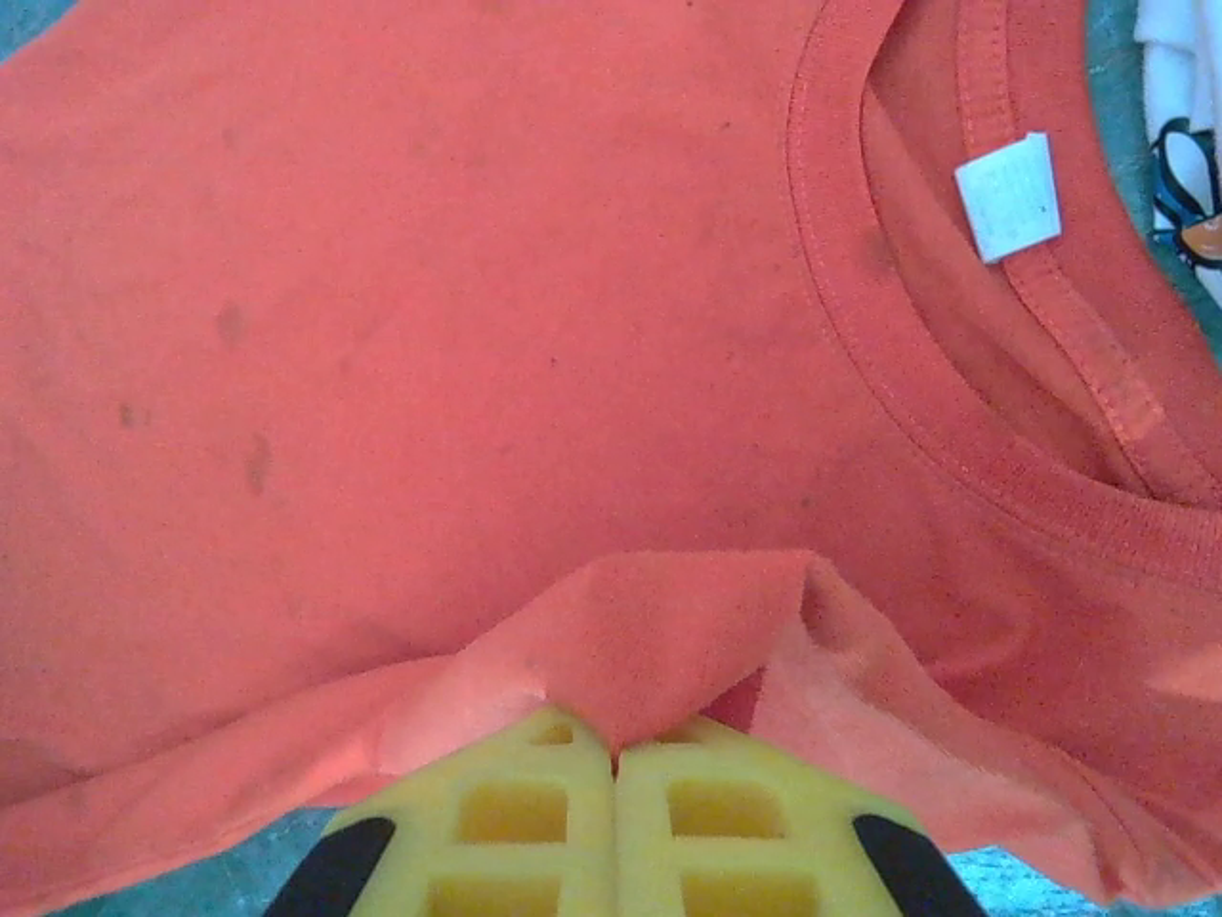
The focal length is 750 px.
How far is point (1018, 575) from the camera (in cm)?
19.2
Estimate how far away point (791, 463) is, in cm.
21.5
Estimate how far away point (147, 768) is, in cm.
31.6
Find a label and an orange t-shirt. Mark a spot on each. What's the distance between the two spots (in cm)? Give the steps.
Label: pixel (1007, 190), depth ≈ 18.4 cm
Orange t-shirt: pixel (413, 310), depth ≈ 26.7 cm
Difference in the image plane ≈ 17.0 cm
Depth difference = 26.7 - 18.4 = 8.3 cm
Distance = sqrt(difference in the image plane^2 + depth difference^2) = sqrt(17.0^2 + 8.3^2) = 18.9 cm
